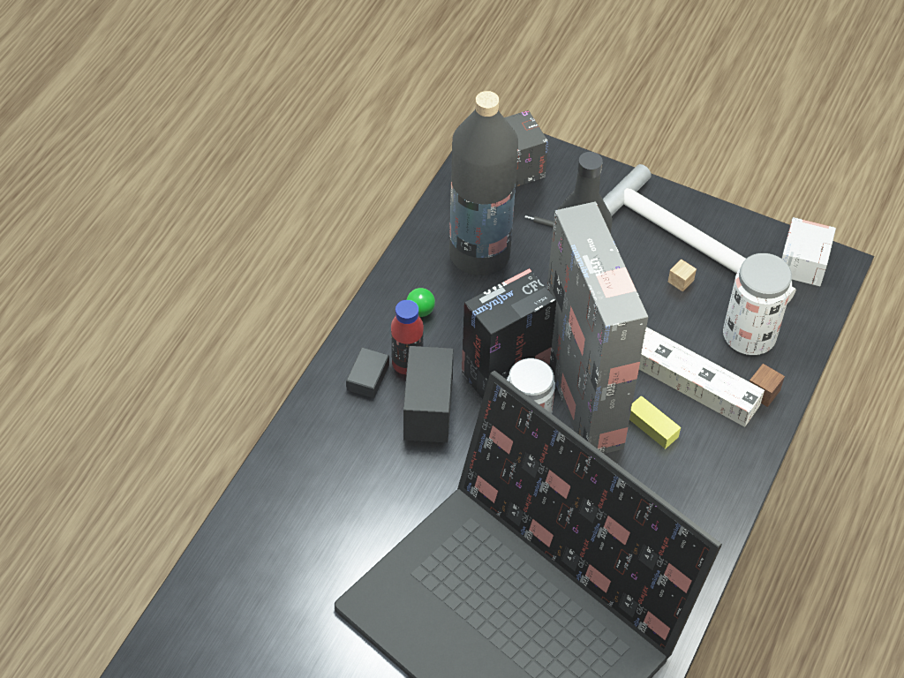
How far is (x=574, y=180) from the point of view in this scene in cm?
254.9

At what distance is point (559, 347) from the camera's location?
226.5 centimetres

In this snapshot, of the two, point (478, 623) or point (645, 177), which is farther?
point (645, 177)

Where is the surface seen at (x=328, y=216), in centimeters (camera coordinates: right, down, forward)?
(-24.4, -24.2, 339.6)

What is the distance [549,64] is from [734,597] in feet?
4.233

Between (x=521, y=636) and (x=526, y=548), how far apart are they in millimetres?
123

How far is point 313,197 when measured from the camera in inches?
134.85

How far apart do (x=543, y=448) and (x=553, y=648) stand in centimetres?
24.5

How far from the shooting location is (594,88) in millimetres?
3616

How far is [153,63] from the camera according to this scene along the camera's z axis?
11.932 ft

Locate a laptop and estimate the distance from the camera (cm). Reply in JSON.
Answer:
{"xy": [535, 562], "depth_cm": 215.6}

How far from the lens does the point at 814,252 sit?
7.912ft

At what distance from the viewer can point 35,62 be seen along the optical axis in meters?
3.632

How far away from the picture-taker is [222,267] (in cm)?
331.6

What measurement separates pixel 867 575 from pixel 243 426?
44.42 inches

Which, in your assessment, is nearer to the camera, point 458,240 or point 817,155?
point 458,240

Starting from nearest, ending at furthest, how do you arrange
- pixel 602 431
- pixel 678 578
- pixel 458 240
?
1. pixel 678 578
2. pixel 602 431
3. pixel 458 240

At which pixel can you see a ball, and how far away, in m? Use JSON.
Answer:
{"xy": [423, 301], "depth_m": 2.365}

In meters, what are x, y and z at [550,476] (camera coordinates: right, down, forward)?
(0.119, 0.167, 2.083)
